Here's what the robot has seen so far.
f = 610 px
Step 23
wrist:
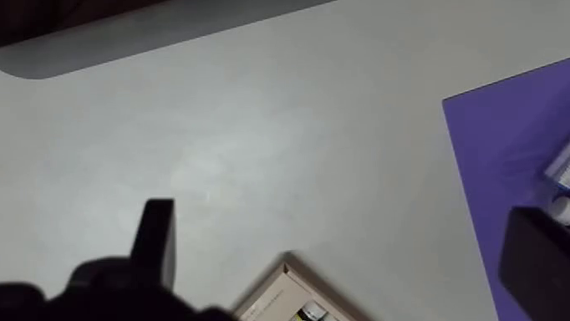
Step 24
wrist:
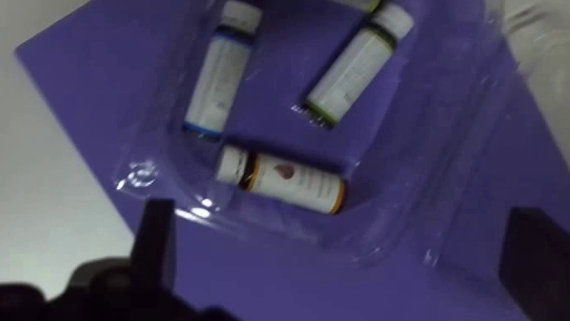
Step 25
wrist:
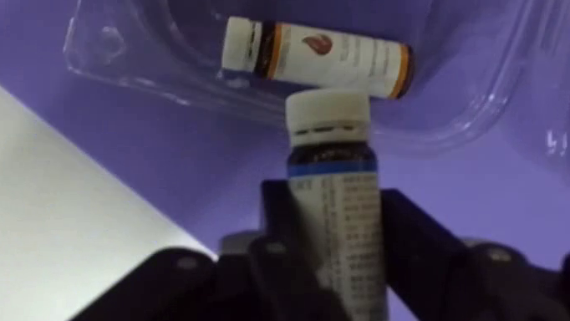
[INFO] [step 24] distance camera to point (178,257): 38 centimeters
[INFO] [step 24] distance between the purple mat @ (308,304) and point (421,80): 16 centimeters
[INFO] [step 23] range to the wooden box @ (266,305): 55 centimeters
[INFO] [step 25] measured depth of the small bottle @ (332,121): 16 centimeters
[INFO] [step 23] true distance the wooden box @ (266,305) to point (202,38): 24 centimeters
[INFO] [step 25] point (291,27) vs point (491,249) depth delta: 12 centimeters
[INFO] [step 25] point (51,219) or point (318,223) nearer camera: point (318,223)
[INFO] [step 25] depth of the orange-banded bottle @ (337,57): 25 centimeters
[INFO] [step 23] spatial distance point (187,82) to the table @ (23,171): 17 centimeters
